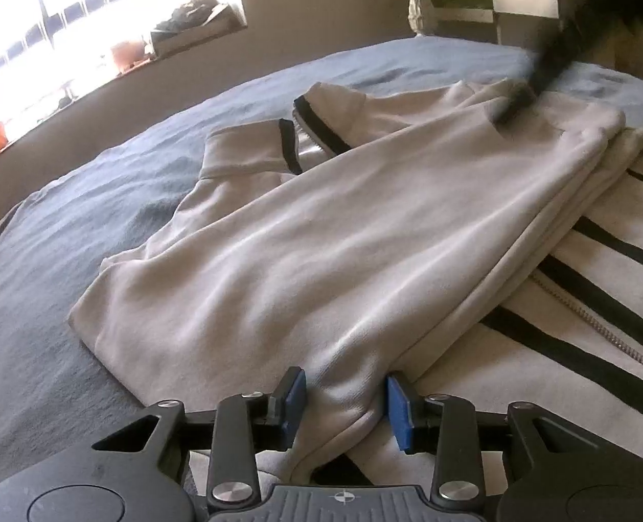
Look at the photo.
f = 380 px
What is the true 3D distance from the surface at 106,88 to the surface at 254,258? Use a full sentence.

The 3D distance between the surface at 106,88 and the surface at 254,258 comes to 57.3 inches.

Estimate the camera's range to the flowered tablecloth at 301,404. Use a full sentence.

No flowered tablecloth in view, so I can't say.

From the camera's point of view, which is nearer: the surface at 127,435 or the surface at 221,69? Use a full sentence.

Out of the surface at 127,435 and the surface at 221,69, closest to the camera is the surface at 127,435.

From where this photo was taken, how far away is the metal zipper? Use a full sentence.

From the lens, the metal zipper is about 5.2 inches away.

depth check: the wide grey-blue bedspread at 53,240 beyond the surface at 438,145? Reply YES or NO.

YES

